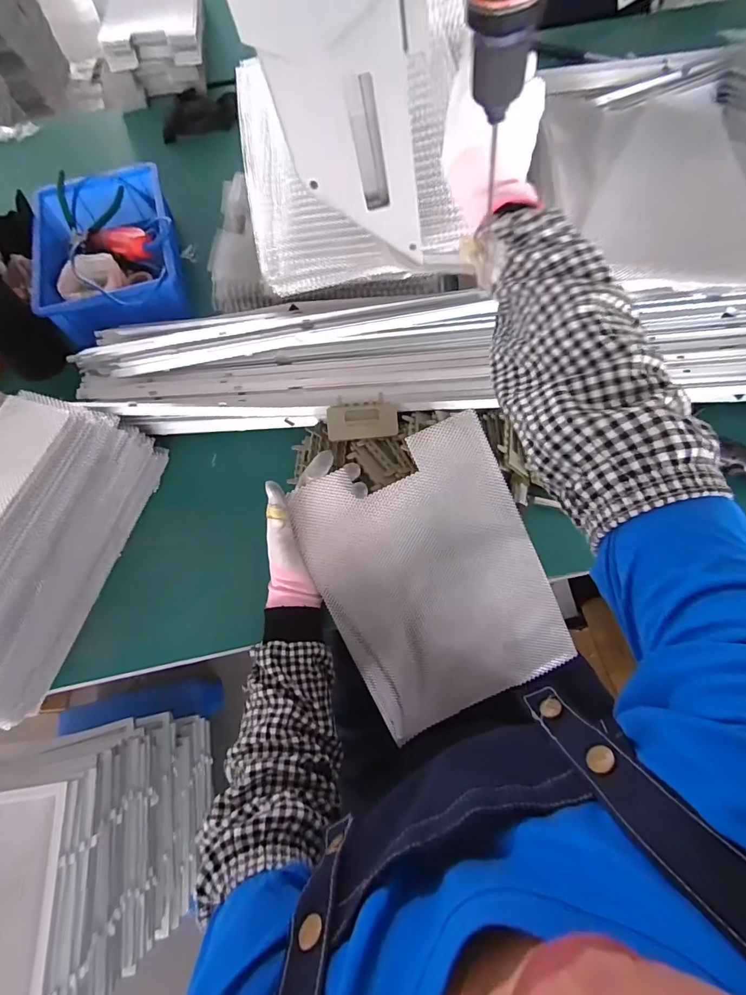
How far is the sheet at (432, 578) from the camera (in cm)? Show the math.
Endpoints: (311, 465), (426, 731)
Real span: about 33.5 cm
Span in the image = sqrt((426 - 311)^2 + (731 - 465)^2) = 290 px
Focal length: about 430 px
Depth = focal length * real span / span in the image = 430 * 33.5 / 290 = 49.7 cm
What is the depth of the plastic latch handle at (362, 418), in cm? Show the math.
Endpoints: (326, 424), (397, 417)
Real span: about 8.9 cm
Span in the image = sqrt((397 - 326)^2 + (424 - 417)^2) = 71 px
Depth = focal length * real span / span in the image = 430 * 8.9 / 71 = 53.9 cm
